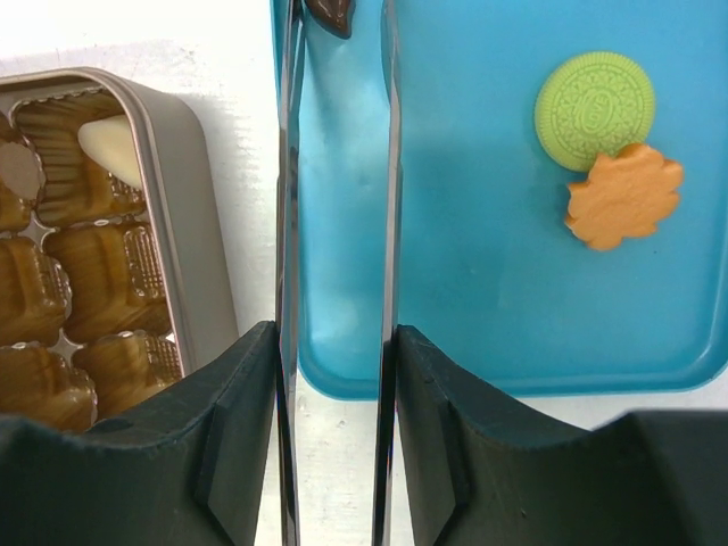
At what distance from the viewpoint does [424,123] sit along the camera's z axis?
0.201 meters

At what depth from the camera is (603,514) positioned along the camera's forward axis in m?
0.038

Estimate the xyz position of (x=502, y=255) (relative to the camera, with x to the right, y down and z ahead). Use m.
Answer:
(0.059, -0.008, 0.212)

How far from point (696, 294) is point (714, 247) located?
0.021 metres

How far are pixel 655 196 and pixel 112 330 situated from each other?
0.706ft

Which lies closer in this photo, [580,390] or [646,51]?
[646,51]

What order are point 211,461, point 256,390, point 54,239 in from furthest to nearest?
1. point 54,239
2. point 256,390
3. point 211,461

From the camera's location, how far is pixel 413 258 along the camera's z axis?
0.213 m

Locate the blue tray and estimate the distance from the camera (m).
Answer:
[503, 308], 0.217 m

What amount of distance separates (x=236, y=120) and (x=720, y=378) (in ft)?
0.787

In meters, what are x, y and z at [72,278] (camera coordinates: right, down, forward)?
(-0.108, 0.002, 0.178)

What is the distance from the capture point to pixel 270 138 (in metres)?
0.205

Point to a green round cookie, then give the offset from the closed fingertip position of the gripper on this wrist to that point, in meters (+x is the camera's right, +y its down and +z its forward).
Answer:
(594, 110), offset (0.097, -0.080, 0.041)

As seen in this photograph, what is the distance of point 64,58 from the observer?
0.653ft

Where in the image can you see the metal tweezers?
(393, 228)

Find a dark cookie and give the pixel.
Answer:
[330,15]

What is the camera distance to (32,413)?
0.214 m

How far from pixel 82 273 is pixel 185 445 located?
0.505 feet

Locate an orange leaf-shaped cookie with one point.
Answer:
[623, 197]

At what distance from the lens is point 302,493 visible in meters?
0.239

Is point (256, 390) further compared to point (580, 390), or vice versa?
point (580, 390)

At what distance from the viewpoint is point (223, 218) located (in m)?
0.213
